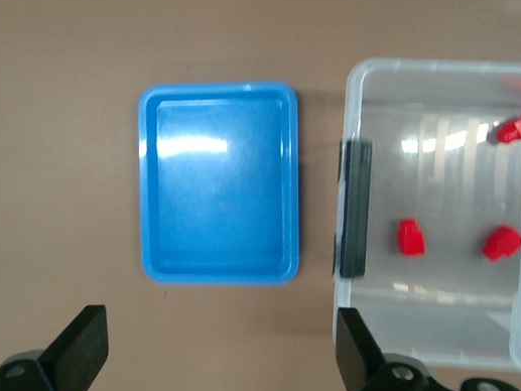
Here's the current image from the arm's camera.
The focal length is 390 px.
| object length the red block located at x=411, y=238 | 2.3 inches |
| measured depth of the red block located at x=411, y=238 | 24.5 inches |
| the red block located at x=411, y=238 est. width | 1.6 inches |
